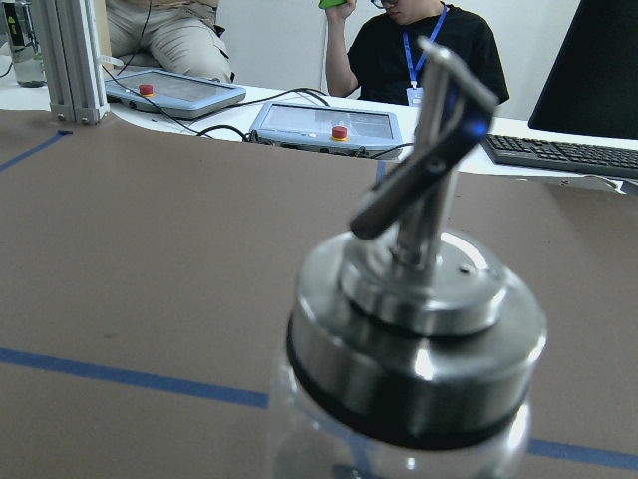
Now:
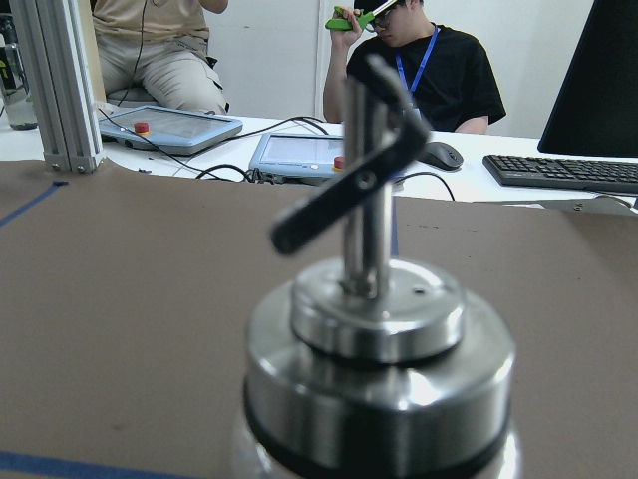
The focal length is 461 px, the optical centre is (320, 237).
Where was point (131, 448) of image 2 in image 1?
[120, 353]
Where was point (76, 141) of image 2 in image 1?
[81, 92]
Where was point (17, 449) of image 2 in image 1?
[19, 348]
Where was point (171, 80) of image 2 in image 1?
[179, 46]
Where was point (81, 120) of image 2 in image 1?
[87, 73]
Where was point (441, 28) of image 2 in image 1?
[449, 7]
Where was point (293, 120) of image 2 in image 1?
[296, 91]
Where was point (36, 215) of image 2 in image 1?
[41, 159]
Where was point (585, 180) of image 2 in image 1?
[577, 162]
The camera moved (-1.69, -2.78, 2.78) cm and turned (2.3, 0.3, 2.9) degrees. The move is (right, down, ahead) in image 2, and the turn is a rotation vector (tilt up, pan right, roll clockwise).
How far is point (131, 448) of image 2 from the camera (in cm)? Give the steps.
Same point in image 1: (120, 353)
Lens distortion: small
Without the rotation = (120, 353) rotated by (-2.3, -0.3, -2.9) degrees = (121, 383)
Parallax in y = 383 - 448 = -65 px
Pixels from centre = 383 - 237 = 146 px
Depth = (focal length * move down - pixels from centre * move ahead) / parallax = (461 * (-2.78) - 146 * 2.78) / (-65) = (-1281.58 - 405.88) / (-65) = -1687.46 / (-65) = 26.0 cm
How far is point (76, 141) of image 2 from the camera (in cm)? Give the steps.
Same point in image 1: (81, 92)
Lens distortion: small
Without the rotation = (81, 92) rotated by (-2.3, -0.3, -2.9) degrees = (74, 124)
Parallax in y = 124 - 141 = -17 px
Pixels from centre = 124 - 237 = -113 px
Depth = (focal length * move down - pixels from centre * move ahead) / parallax = (461 * (-2.78) - (-113) * 2.78) / (-17) = (-1281.58 - (-314.14)) / (-17) = -967.44 / (-17) = 56.9 cm
